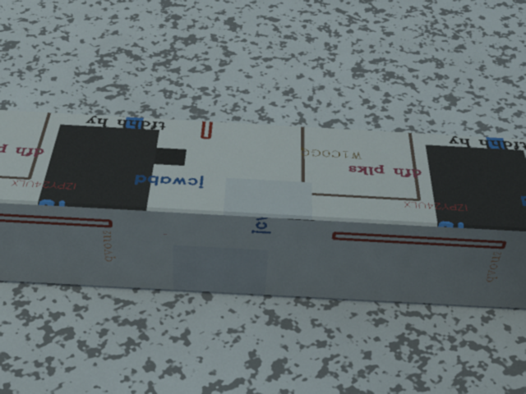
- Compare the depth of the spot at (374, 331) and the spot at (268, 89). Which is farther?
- The spot at (268, 89) is further.
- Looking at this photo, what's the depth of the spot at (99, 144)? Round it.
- 32 cm from the camera.
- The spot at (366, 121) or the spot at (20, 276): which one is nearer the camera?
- Closer: the spot at (20, 276)
